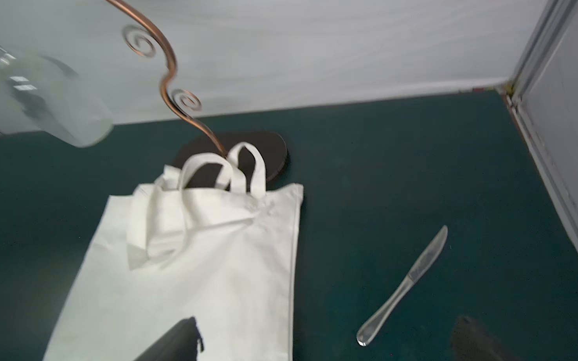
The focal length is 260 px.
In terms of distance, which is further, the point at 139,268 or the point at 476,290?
the point at 139,268

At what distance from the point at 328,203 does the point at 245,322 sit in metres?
0.202

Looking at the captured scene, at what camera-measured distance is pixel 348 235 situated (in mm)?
393

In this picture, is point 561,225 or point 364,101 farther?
point 364,101

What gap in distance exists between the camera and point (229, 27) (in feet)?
1.599

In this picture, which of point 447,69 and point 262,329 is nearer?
point 262,329

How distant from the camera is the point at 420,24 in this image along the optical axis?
0.425 m

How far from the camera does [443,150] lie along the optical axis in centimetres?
44.0

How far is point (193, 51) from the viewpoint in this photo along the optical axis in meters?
0.536

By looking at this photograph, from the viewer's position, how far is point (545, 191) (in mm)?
362

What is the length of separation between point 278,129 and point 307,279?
297 mm

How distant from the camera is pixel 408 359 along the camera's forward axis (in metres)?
0.294

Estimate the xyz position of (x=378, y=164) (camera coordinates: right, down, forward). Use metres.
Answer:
(0.160, -0.026, 0.452)

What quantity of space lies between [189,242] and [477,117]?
0.551m

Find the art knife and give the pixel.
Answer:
[404, 284]

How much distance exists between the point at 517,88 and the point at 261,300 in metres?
0.573

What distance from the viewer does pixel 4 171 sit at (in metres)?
0.664

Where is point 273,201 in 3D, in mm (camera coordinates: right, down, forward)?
(-23, 34, 450)
